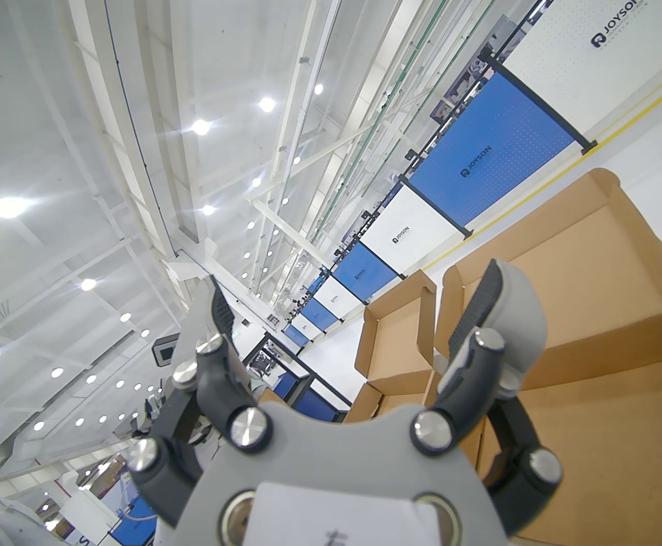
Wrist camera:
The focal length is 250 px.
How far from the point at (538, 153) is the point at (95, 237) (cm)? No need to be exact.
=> Best guess: 560 centimeters.
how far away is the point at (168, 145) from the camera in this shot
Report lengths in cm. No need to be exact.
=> The camera is 351 centimeters from the point at (168, 145).
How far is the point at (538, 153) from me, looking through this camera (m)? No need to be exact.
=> It's roughly 2.21 meters from the lens.
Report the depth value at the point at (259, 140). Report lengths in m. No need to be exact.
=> 4.66 meters.
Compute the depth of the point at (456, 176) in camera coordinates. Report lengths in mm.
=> That's 2833 millimeters.
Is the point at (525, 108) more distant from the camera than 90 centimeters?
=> yep
